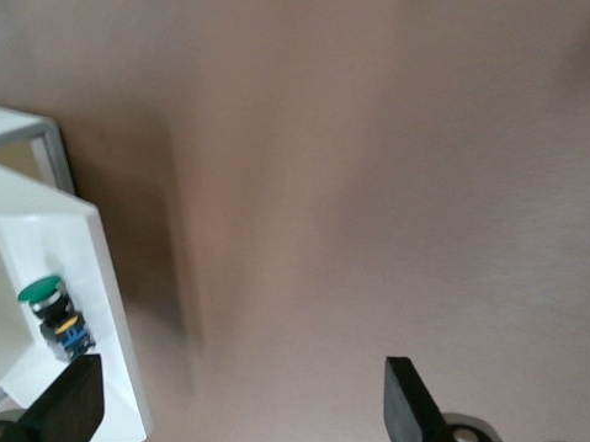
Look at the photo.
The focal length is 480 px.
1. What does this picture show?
Two dark gripper fingers reach in from the bottom edge over a plain brownish-grey surface, with a green-topped push button in a white box-like piece at the left.
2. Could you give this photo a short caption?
Push button in a white enclosure
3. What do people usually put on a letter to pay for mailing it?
A postage stamp
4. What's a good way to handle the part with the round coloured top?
Hold it gently by its sides so you don't press the top or strain the parts underneath.
5. Give me the depth of the button located at <57, 315>. Give it in cm.
about 42.6 centimeters
